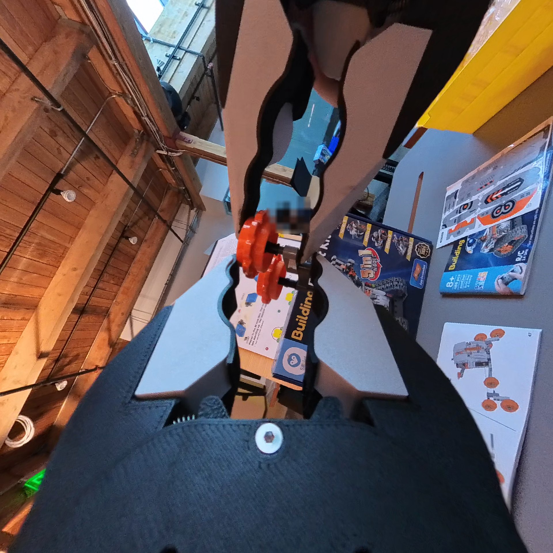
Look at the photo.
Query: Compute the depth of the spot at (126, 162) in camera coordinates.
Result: The distance between the lens and the spot at (126, 162) is 310.7 centimetres.
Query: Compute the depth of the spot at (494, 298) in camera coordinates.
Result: The distance between the lens and the spot at (494, 298) is 29.0 centimetres.
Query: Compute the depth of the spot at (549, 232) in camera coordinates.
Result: The distance between the lens and the spot at (549, 232) is 25.3 centimetres.
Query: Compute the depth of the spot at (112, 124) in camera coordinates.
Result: The distance between the lens and the spot at (112, 124) is 286.0 centimetres.
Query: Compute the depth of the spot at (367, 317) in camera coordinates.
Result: The distance between the lens and the spot at (367, 317) is 8.6 centimetres.
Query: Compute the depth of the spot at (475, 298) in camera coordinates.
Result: The distance between the lens and the spot at (475, 298) is 31.6 centimetres.
